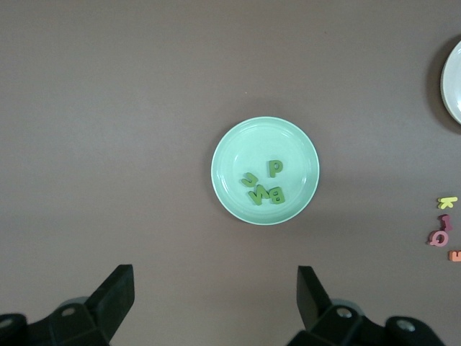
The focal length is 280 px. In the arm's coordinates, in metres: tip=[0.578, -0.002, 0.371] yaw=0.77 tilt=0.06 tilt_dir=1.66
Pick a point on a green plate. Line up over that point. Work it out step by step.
Green plate: pixel (261, 142)
Going straight down, the gripper lands at: (220, 202)
Error right in the picture ≈ 0.081 m
Error up in the picture ≈ 0.109 m
Picture right, in the arm's axes = (cos(yaw), sin(yaw)) = (cos(0.77), sin(0.77)) = (0.718, 0.696)
Picture up, in the arm's axes = (-sin(yaw), cos(yaw)) = (-0.696, 0.718)
Move = error right · picture right + error up · picture up = 0.081 · (0.718, 0.696) + 0.109 · (-0.696, 0.718) = (-0.018, 0.135) m
Target = tip + move = (0.578, -0.002) + (-0.018, 0.135) = (0.560, 0.133) m
Distance to move = √((-0.018)² + 0.135²) = 0.136 m
Lined up already (within 0.02 m)? 0.136 ≥ 0.02, so no
